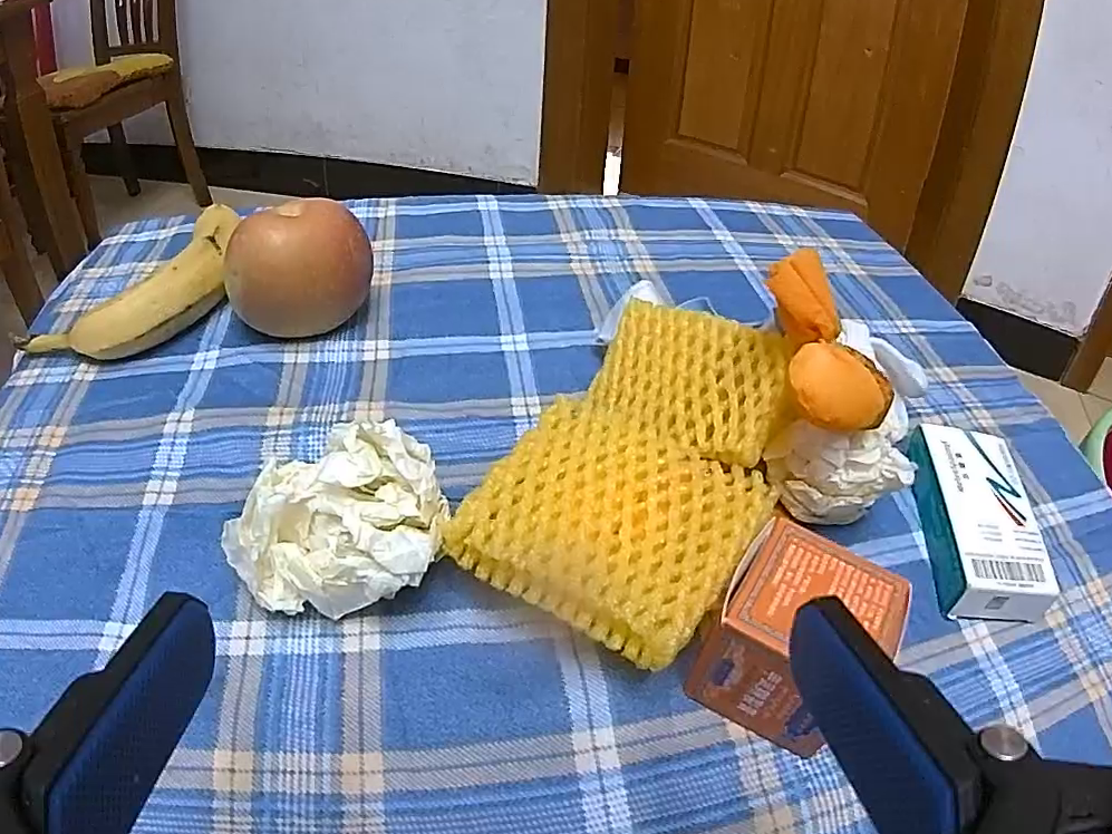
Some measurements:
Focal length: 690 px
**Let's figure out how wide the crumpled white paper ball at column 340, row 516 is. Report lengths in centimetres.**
4.7 centimetres

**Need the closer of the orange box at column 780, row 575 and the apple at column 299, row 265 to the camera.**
The orange box

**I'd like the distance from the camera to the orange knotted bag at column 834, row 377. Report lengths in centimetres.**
19.4 centimetres

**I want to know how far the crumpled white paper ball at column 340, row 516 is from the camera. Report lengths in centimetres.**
19.3 centimetres

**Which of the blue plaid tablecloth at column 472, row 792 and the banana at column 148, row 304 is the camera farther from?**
The banana

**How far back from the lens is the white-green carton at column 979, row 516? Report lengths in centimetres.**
21.8 centimetres

